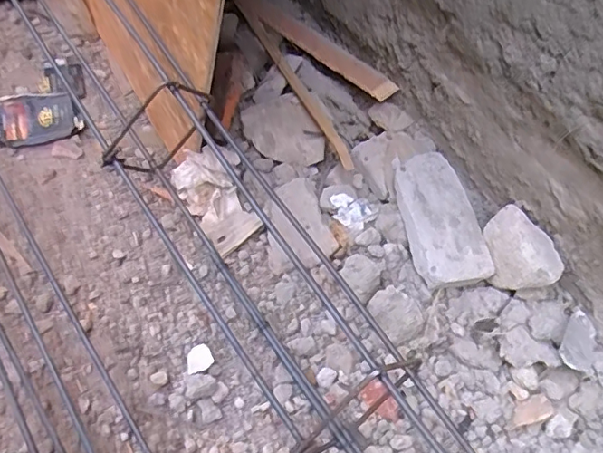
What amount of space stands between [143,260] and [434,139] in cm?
37.1

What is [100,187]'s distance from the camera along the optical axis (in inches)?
25.42

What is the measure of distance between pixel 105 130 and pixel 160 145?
0.09m

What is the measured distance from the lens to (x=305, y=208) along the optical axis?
589 mm

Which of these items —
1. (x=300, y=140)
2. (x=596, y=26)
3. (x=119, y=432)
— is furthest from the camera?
(x=300, y=140)

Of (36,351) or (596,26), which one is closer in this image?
(596,26)

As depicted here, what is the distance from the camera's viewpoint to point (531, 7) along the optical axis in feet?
1.37

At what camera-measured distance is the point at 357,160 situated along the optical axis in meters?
0.63

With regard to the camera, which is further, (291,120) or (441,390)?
(291,120)

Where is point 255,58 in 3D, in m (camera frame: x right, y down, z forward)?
(-0.059, -0.216, 0.679)

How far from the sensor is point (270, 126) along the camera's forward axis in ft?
2.11

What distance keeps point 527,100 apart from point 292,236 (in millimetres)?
271

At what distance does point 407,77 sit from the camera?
23.92 inches

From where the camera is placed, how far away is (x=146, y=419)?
518 mm

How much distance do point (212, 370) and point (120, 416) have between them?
97 mm

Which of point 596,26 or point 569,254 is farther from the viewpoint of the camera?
point 569,254

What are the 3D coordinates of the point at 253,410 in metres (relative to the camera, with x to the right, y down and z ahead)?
(-0.049, 0.185, 0.530)

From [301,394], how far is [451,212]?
0.25 meters

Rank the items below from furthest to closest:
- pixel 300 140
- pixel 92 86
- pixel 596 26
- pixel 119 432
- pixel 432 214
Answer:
pixel 92 86 > pixel 300 140 > pixel 432 214 > pixel 119 432 > pixel 596 26

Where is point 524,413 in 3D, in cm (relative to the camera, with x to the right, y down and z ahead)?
(21.7, 18.2, 51.4)

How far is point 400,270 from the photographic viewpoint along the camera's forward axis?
0.57 metres

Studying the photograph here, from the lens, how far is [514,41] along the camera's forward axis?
45.2 centimetres

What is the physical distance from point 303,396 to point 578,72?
0.38m
